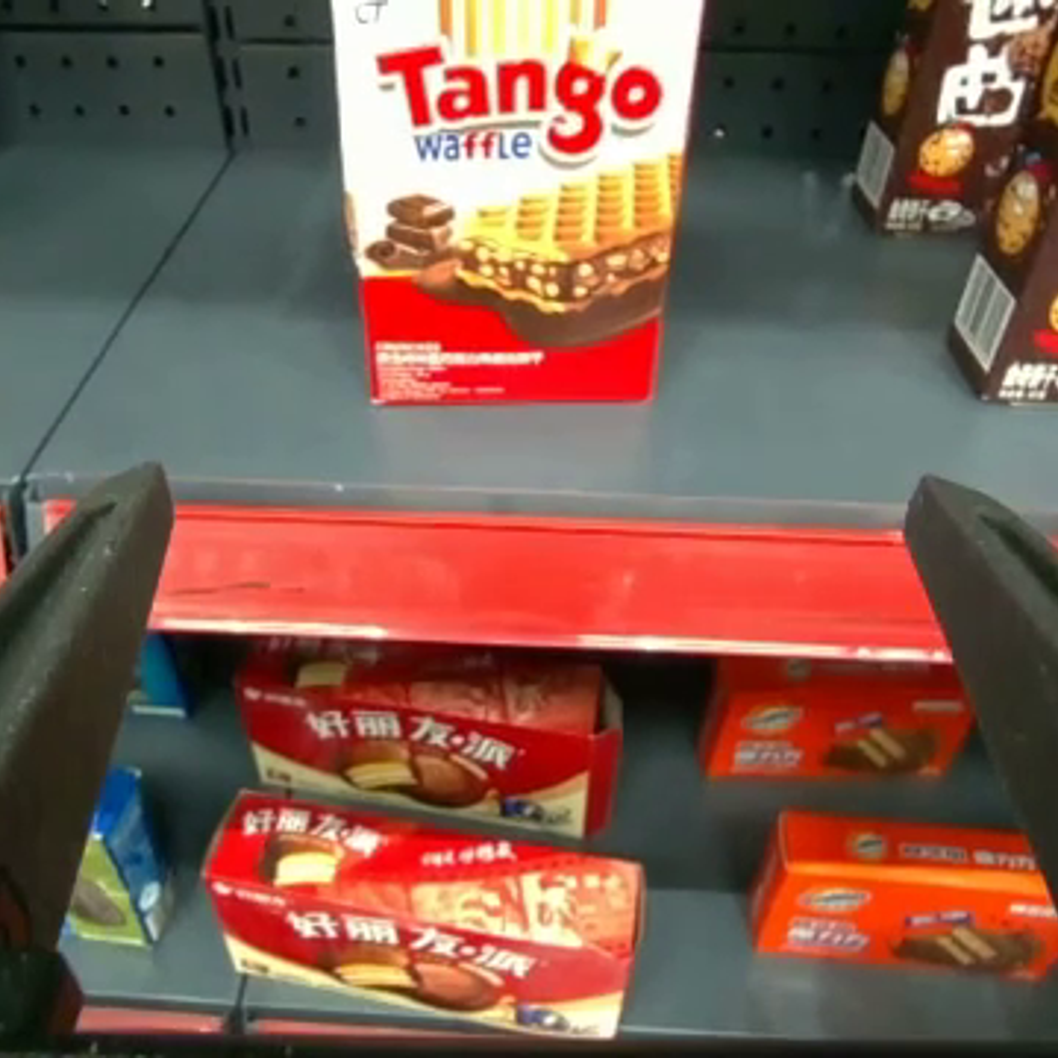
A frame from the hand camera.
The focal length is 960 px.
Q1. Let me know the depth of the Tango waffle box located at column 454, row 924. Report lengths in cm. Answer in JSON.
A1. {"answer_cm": 47.8}

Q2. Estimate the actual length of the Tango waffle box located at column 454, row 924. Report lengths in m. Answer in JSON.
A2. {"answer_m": 0.223}

